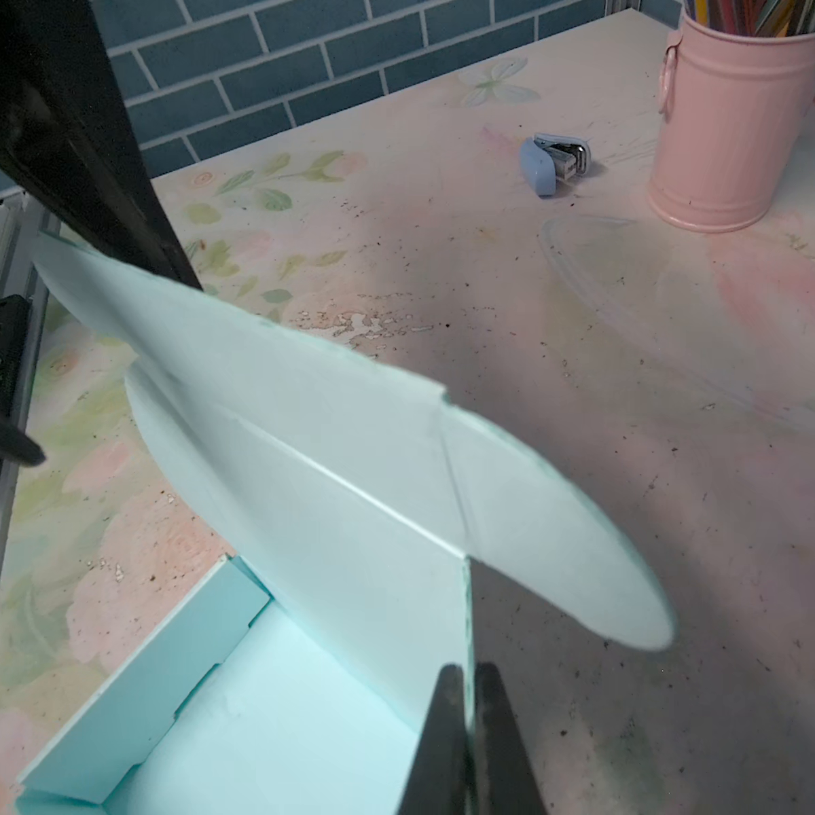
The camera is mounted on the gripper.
Relative to the fingertips, the closer of the pink metal bucket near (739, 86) and the box near (358, 485) is the box.
